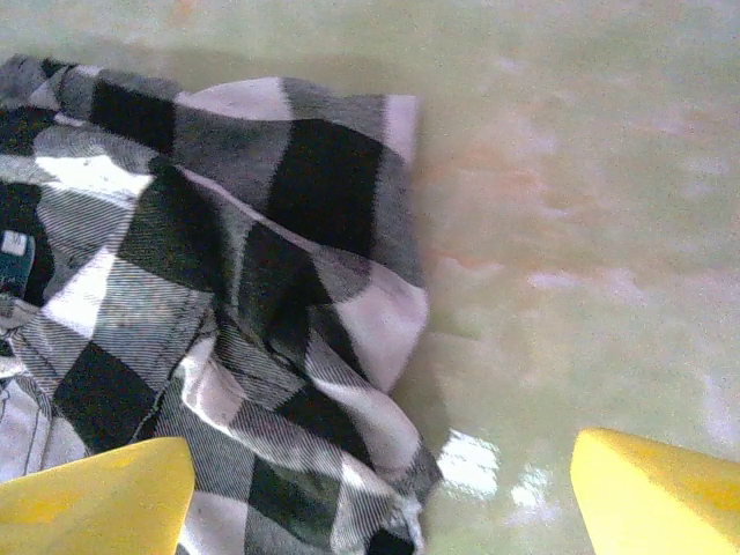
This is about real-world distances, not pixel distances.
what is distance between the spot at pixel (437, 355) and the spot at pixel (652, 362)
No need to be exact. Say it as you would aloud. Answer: seven centimetres
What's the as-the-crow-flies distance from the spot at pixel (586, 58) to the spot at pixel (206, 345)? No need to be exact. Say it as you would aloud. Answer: sixteen centimetres
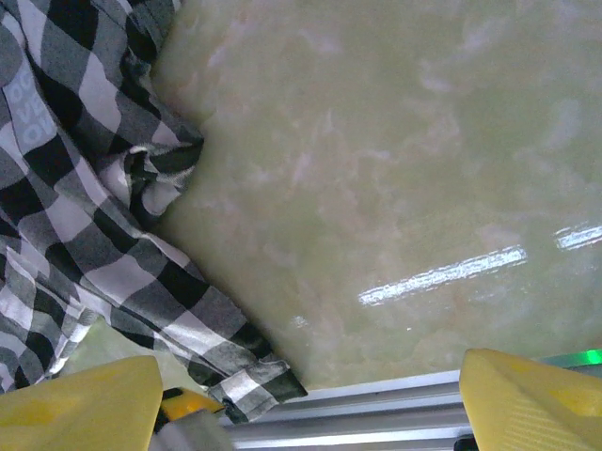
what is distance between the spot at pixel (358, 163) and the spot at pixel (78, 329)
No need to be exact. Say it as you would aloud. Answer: thirty-three centimetres
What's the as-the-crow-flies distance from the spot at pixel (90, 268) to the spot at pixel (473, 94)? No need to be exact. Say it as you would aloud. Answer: twenty-nine centimetres
